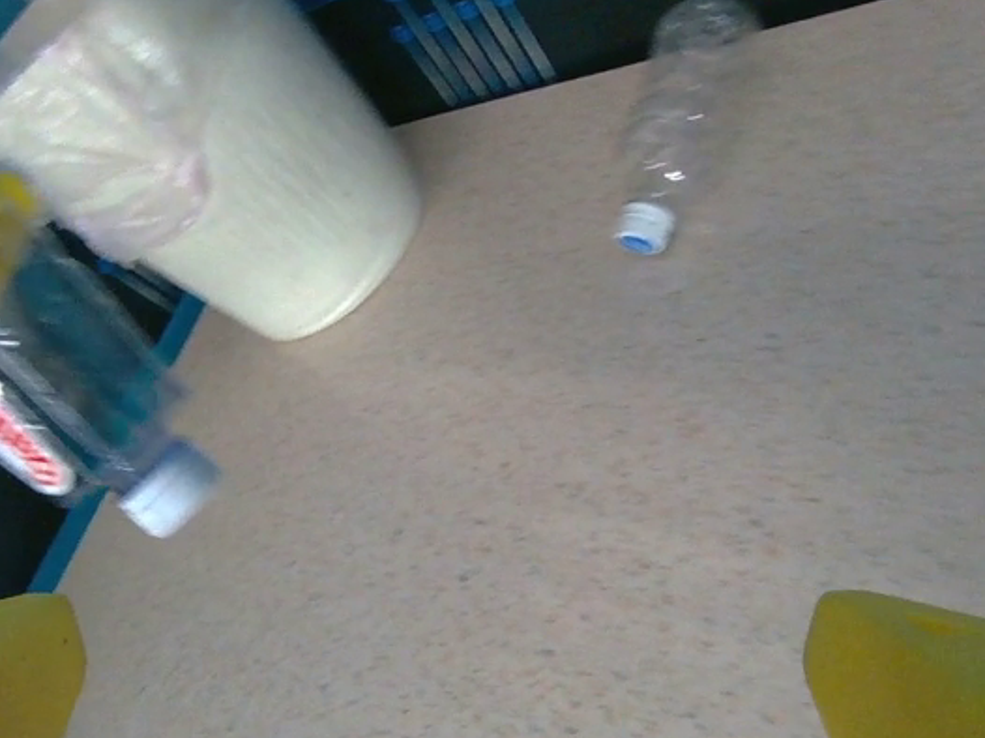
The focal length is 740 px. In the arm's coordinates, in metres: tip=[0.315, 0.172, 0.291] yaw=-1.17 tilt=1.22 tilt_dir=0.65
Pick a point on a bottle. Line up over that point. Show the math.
Bottle: at (680, 98)
Where the gripper would land: below the image
Gap right in the image ≈ 0.038 m
Gap up in the image ≈ 0.375 m
Image right, in the arm's axes = (cos(yaw), sin(yaw)) = (cos(-1.17), sin(-1.17)) = (0.390, -0.921)
Image up, in the arm's axes = (-sin(yaw), cos(yaw)) = (0.921, 0.390)
Move = gap right × image right + gap up × image up = 0.038 × (0.390, -0.921) + 0.375 × (0.921, 0.390) = (0.360, 0.111) m
Target = tip + move = (0.315, 0.172) + (0.360, 0.111) = (0.675, 0.283) m
Length of the move = √(0.360² + 0.111²) = 0.377 m
Lined up to begin with (within 0.02 m)? 0.377 ≥ 0.02, so no
